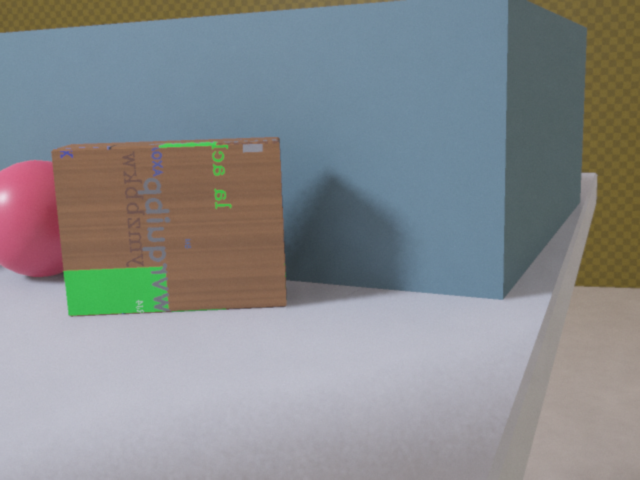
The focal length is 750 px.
The image puts the ball at 29,220 at a depth of 34.1 cm.
The image puts the box at 171,225 at a depth of 29.7 cm.
The direct distance between the spot at 54,82 and the spot at 291,151 works out to 13.9 cm.
Looking through the camera, the spot at 547,406 is about 240.0 cm away.
